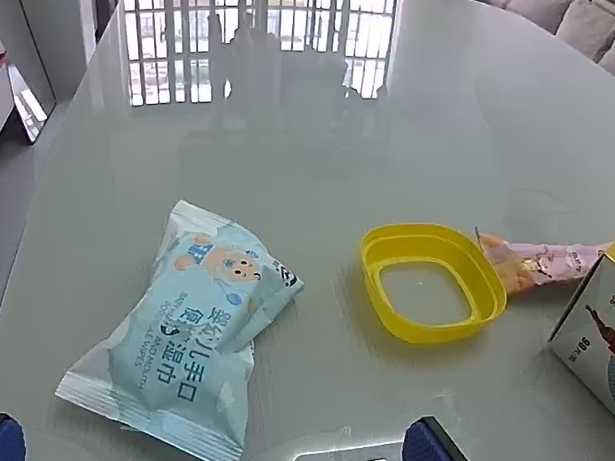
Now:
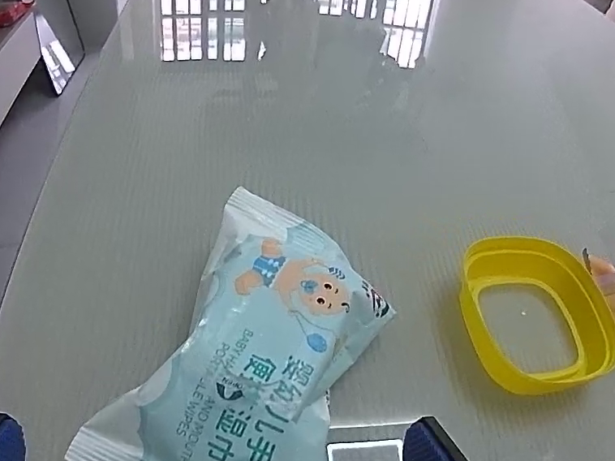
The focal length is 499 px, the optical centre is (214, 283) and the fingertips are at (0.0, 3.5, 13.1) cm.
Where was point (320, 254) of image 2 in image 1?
[241, 243]
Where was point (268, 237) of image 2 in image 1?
[201, 232]
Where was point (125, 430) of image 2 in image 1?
[98, 369]
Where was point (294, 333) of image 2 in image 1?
[217, 293]
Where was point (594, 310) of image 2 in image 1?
[482, 274]
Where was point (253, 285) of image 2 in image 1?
[187, 263]
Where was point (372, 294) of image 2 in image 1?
[281, 269]
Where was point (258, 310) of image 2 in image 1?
[191, 279]
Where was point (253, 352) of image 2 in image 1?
[187, 306]
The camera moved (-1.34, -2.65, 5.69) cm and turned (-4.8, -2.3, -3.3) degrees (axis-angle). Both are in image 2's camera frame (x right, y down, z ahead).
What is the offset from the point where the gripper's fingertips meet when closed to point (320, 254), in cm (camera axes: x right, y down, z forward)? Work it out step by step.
In image 1: (241, 243)
Lens distortion: small
Without the rotation = (241, 243) rotated by (4.8, 2.3, 3.3) degrees = (265, 203)
Disparity in x = 265 - 320 = -55 px
Pixels from centre = 265 - 214 = 51 px
Depth = (focal length * move right - pixels from centre * move ahead) / disparity = (499 * (-1.34) - 51 * 5.69) / (-55) = (-668.66 - 290.19) / (-55) = -958.85 / (-55) = 17.4 cm
Right of the camera = (x - centre x) * depth / focal length = (320 - 214) * 17.4 / 499 = 3.7 cm
Down from the camera = (y - centre y) * depth / focal length = (254 - 283) * 17.4 / 499 = -1.0 cm
From the fingertips = (right, down, depth) - fingertips = (3.7, -1.0, 17.4) - (0.0, 3.5, 13.1) = (3.7, -4.5, 4.3) cm
Between the fingers? no
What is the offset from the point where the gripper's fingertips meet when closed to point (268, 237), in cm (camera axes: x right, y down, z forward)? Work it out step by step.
In image 1: (201, 232)
Lens distortion: small
Without the rotation = (201, 232) rotated by (4.8, 2.3, 3.3) degrees = (225, 189)
Disparity in y = 189 - 237 = -48 px
Pixels from centre = 189 - 283 = -94 px
Depth = (focal length * move down - pixels from centre * move ahead) / disparity = (499 * (-2.65) - (-94) * 5.69) / (-48) = (-1322.35 - (-534.86)) / (-48) = -787.49 / (-48) = 16.4 cm
Right of the camera = (x - centre x) * depth / focal length = (268 - 214) * 16.4 / 499 = 1.8 cm
Down from the camera = (y - centre y) * depth / focal length = (237 - 283) * 16.4 / 499 = -1.5 cm
From the fingertips = (right, down, depth) - fingertips = (1.8, -1.5, 16.4) - (0.0, 3.5, 13.1) = (1.8, -5.0, 3.3) cm
Between the fingers? no
